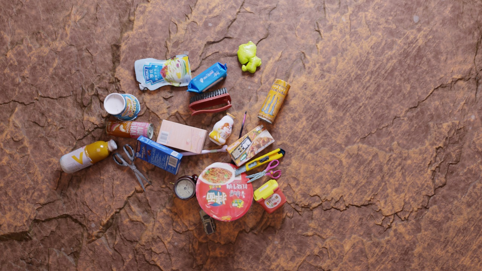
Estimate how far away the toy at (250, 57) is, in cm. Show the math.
Edge pixels: (243, 43), (254, 72)
Real size parallel to the image plane ~ 10.6 cm
Size in the image = sqrt((254 - 243)**2 + (72 - 43)**2) = 31 px
Focal length ~ 350 px
Depth = focal length * real size / size in the image = 350 * 10.6 / 31 = 119.7 cm
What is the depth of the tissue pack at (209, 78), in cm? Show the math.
Edge pixels: (187, 90), (225, 64)
Real size parallel to the image plane ~ 15.8 cm
Size in the image = sqrt((225 - 187)**2 + (90 - 64)**2) = 46 px
Depth = focal length * real size / size in the image = 350 * 15.8 / 46 = 120.2 cm
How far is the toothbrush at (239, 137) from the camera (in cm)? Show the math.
Edge pixels: (245, 111), (232, 164)
Real size parallel to the image plane ~ 18.6 cm
Size in the image = sqrt((245 - 232)**2 + (164 - 111)**2) = 55 px
Depth = focal length * real size / size in the image = 350 * 18.6 / 55 = 118.4 cm
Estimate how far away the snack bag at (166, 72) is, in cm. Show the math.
Edge pixels: (135, 76), (190, 69)
Real size parallel to the image plane ~ 19.1 cm
Size in the image = sqrt((190 - 135)**2 + (76 - 69)**2) = 55 px
Depth = focal length * real size / size in the image = 350 * 19.1 / 55 = 121.5 cm
